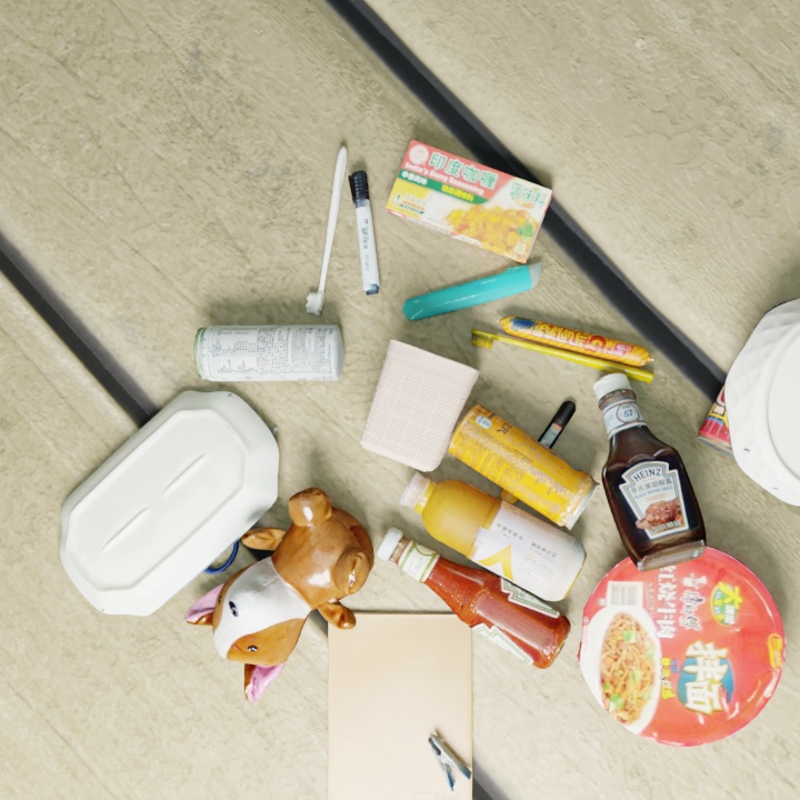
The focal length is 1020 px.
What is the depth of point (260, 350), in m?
1.018
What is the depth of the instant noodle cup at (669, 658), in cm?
99.6
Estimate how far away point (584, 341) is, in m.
1.028
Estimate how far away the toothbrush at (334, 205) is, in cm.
107.0
